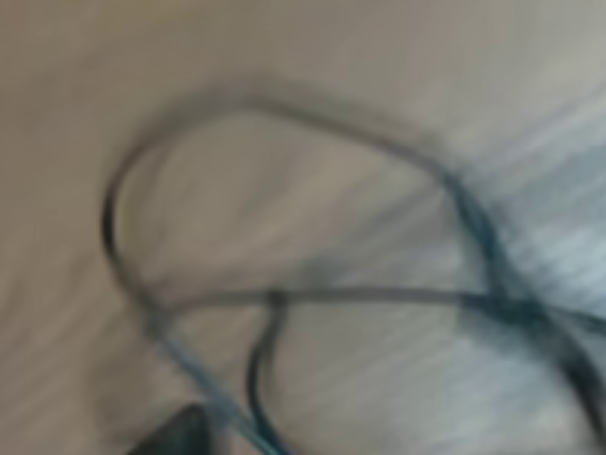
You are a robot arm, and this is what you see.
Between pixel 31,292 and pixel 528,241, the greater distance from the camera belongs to pixel 31,292.
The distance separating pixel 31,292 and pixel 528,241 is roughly 20 centimetres.
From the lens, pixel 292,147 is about 40 centimetres away.
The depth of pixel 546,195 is 36 centimetres.
